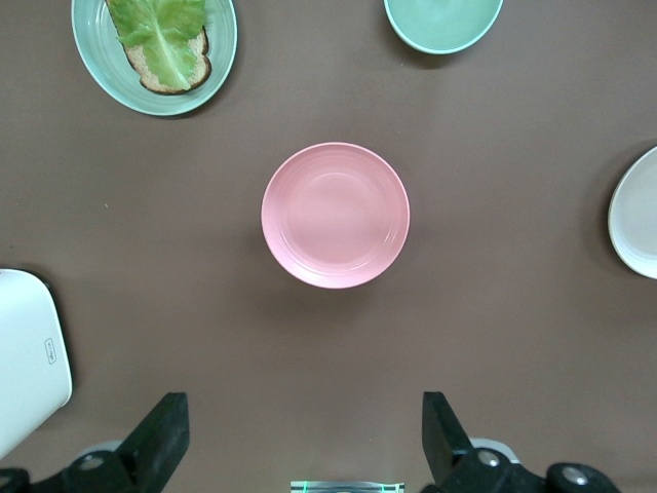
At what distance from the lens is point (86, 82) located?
0.517 m

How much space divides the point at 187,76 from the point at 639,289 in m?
0.687

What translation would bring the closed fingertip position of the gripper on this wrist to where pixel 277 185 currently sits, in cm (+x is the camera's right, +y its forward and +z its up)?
(-6.2, 36.5, 14.9)

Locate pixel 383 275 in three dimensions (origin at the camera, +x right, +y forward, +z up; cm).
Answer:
(7.5, 57.9, -3.6)

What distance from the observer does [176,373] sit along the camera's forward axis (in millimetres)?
625

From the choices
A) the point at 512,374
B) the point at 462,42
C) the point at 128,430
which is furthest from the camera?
the point at 128,430

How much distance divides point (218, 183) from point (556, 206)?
1.540 feet

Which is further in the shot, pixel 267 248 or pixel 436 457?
pixel 267 248

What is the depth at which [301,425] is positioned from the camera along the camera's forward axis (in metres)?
0.646

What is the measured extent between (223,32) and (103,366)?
1.721 ft

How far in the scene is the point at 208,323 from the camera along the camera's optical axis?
0.602m

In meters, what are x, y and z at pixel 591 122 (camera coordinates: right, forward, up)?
(0.342, 0.518, 0.168)

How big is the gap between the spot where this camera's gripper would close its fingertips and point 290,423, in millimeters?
532

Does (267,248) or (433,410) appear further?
(267,248)

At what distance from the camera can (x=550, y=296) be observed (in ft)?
1.906

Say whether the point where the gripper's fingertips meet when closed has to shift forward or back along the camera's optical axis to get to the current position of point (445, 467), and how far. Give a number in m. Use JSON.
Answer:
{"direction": "back", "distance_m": 0.047}

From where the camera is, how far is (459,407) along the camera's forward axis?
0.631 meters

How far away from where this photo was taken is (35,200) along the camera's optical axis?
55.8cm

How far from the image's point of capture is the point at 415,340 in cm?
60.3

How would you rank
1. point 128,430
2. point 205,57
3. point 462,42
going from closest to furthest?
point 462,42 < point 205,57 < point 128,430

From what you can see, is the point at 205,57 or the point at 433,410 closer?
the point at 433,410

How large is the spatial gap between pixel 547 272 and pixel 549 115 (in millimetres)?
217

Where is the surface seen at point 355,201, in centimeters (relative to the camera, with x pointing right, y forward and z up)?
(3.3, 55.0, 6.8)

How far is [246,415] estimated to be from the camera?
643mm

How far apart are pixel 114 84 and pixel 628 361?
0.833 meters

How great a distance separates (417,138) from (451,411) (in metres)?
0.453

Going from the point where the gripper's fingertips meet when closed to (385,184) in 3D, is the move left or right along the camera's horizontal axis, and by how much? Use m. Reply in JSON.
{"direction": "right", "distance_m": 0.082}
